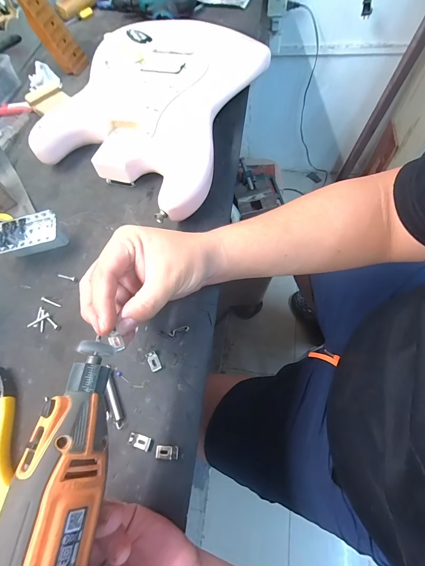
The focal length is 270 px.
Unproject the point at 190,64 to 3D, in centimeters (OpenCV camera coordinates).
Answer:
(-3.6, -36.0, 44.9)

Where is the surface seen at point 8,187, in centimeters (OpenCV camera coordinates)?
(-31.8, -14.9, 42.7)

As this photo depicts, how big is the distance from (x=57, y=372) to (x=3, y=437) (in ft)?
0.227

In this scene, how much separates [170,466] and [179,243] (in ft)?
0.671

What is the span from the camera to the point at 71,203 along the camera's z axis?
40.3cm

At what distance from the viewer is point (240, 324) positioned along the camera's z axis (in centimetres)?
109.1

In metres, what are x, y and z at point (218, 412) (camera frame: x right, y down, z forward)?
(0.012, 0.254, 0.534)

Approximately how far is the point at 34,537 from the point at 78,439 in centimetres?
4.4

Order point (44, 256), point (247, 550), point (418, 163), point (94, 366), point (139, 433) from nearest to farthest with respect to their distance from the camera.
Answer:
1. point (94, 366)
2. point (139, 433)
3. point (418, 163)
4. point (44, 256)
5. point (247, 550)

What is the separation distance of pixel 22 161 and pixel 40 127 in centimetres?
10.3

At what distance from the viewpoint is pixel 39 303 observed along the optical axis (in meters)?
0.334

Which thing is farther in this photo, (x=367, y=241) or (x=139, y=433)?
(x=367, y=241)

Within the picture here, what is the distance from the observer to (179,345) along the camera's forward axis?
0.986 feet

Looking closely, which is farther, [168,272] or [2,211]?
[2,211]

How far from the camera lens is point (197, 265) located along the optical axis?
0.259 m

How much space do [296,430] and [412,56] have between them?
1.152 meters

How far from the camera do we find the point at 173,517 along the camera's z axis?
0.230 metres

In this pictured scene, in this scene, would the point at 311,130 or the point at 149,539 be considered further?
the point at 311,130

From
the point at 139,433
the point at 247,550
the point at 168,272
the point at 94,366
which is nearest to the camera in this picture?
the point at 94,366

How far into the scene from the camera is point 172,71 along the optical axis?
1.431 feet

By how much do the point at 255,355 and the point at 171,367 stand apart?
31.54 inches

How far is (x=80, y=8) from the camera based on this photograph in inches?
26.23

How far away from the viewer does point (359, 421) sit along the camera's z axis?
30.3cm
